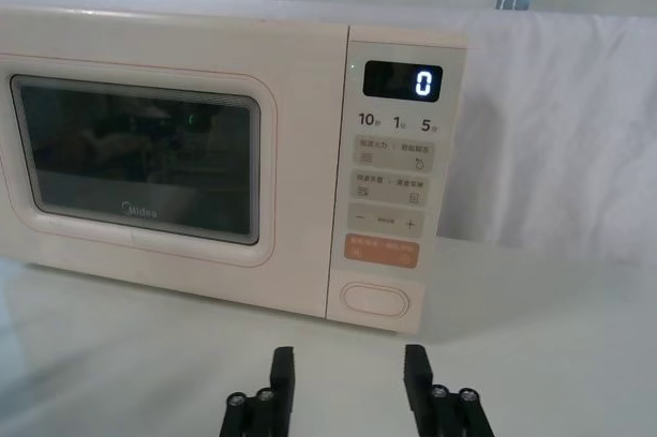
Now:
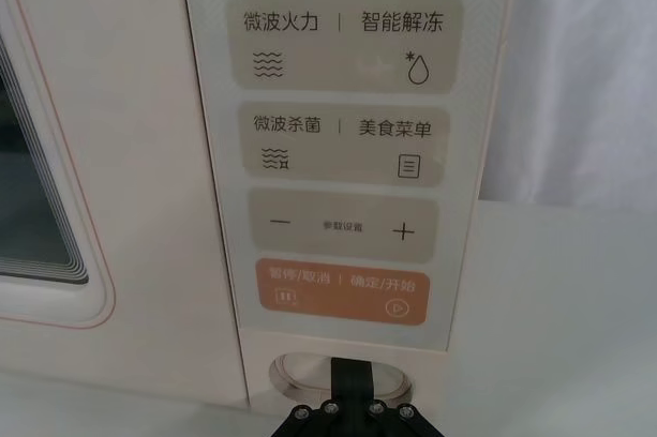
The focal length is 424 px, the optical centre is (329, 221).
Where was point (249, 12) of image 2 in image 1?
[362, 140]
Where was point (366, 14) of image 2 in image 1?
[403, 144]
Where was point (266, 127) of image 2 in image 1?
[361, 179]
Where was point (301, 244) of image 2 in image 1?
[367, 227]
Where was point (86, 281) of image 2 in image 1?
[255, 243]
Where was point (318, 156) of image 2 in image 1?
[380, 191]
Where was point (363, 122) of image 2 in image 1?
[398, 180]
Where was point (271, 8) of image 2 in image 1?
[370, 139]
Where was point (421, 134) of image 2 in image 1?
[419, 186]
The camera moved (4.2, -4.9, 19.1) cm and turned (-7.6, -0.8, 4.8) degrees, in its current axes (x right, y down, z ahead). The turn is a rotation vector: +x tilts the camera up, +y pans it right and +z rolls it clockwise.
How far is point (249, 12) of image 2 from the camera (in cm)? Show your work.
Same point in image 1: (362, 140)
Lens distortion: small
Without the rotation = (362, 140) rotated by (7.6, 0.8, -4.8) degrees = (360, 77)
Disparity in x = 360 - 249 = 111 px
Pixels from centre = 360 - 329 = 31 px
Depth = (focal length × move right - pixels from centre × move ahead) / disparity = (424 × 4.2 - 31 × 19.1) / 111 = (1780.8 - 592.1) / 111 = 1188.7 / 111 = 10.7 cm
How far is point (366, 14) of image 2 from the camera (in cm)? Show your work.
Same point in image 1: (403, 144)
Lens distortion: small
Without the rotation = (403, 144) rotated by (7.6, 0.8, -4.8) degrees = (402, 77)
Disparity in y = 77 - 14 = 63 px
Pixels from centre = 77 - 221 = -144 px
Depth = (focal length × move down - pixels from centre × move ahead) / disparity = (424 × (-4.9) - (-144) × 19.1) / 63 = (-2077.6 - (-2750.4)) / 63 = 672.8 / 63 = 10.7 cm
